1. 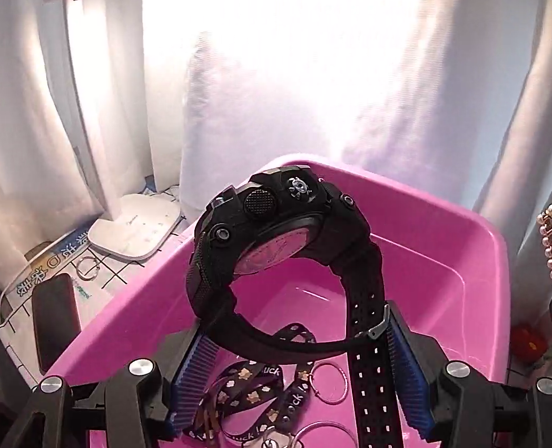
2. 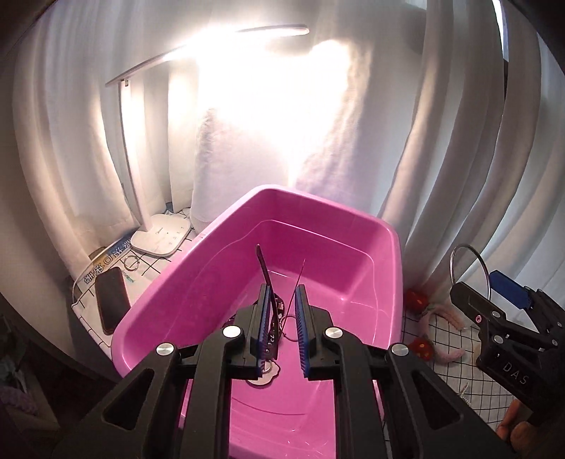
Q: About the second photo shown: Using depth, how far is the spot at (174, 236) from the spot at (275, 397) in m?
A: 0.411 m
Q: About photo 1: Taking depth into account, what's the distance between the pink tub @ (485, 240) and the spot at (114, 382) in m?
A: 0.300 m
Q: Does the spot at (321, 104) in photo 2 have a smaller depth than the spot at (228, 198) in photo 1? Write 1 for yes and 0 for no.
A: 0
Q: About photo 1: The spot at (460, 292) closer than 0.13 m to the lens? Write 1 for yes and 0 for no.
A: 0
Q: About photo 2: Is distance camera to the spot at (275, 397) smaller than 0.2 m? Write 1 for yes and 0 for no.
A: 0
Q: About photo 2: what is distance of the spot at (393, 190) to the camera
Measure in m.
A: 0.300 m
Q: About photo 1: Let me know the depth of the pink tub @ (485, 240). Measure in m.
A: 0.254 m
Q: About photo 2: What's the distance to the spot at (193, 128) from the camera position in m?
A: 0.423 m
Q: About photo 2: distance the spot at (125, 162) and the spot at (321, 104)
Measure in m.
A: 0.398 m
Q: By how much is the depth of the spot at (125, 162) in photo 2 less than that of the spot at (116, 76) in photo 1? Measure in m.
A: 0.102 m
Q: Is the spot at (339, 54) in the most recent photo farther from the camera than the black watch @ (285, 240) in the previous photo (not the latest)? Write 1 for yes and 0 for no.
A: 1
